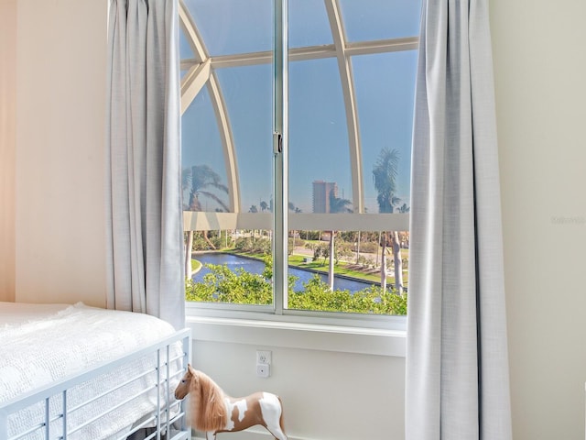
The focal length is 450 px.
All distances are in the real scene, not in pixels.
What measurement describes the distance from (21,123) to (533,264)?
2570 millimetres

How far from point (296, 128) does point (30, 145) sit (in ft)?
4.69

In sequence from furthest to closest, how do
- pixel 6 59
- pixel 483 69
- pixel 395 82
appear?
pixel 6 59
pixel 395 82
pixel 483 69

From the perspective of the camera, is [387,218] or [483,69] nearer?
[483,69]

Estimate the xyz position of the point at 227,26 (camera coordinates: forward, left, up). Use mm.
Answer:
(2254, 327, 968)

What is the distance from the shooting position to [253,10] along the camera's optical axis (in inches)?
86.9

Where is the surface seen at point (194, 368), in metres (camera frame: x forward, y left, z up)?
(2.21, 0.48, -0.72)

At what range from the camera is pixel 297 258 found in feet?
7.15

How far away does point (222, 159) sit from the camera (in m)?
2.27

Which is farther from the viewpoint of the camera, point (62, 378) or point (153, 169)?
point (153, 169)

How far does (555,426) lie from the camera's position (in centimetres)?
175

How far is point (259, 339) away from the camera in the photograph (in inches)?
81.7

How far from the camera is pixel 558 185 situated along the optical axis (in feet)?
5.72

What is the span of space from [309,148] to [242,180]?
1.22 ft

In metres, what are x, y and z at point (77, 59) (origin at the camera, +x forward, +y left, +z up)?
(2.34, 1.12, 0.83)

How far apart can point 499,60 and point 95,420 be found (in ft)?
6.45

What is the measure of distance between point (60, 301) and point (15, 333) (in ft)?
2.75

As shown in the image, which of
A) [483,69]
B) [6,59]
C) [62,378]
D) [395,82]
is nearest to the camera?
[62,378]

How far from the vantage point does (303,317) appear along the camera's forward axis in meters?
2.13

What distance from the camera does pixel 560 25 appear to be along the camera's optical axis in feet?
5.72

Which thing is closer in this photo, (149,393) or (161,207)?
(149,393)

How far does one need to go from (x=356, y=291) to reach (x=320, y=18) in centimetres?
130

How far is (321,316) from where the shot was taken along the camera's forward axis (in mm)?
2119
